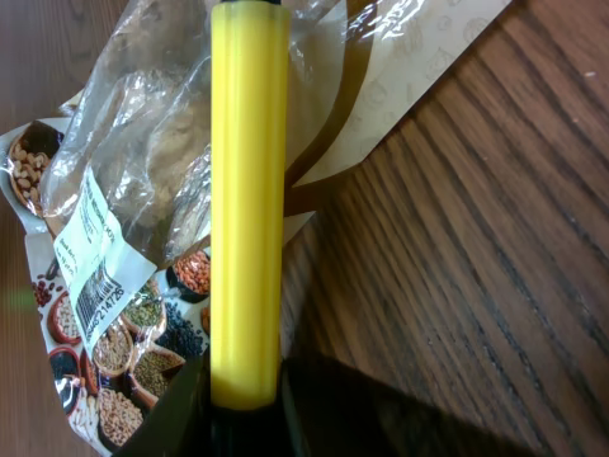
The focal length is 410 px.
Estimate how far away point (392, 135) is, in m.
0.10
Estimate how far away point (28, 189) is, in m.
0.18
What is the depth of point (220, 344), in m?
0.08
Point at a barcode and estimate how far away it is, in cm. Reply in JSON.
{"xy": [103, 291], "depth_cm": 12.0}
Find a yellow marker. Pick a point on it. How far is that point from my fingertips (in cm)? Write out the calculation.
Where the fingertips would meet: pixel (249, 378), depth ~ 9.5 cm
Yellow marker: pixel (249, 23), depth ~ 7.4 cm
Forward = object depth - fingertip depth = 7.4 - 9.5 = -2.1 cm
Right of the fingertips ~ 0.0 cm
Down from the fingertips ~ -7.2 cm
Straight-line distance = sqrt(forward**2 + right**2 + down**2) = sqrt((-2.1)**2 + 0.0**2 + (-7.2)**2) = 7.5 cm
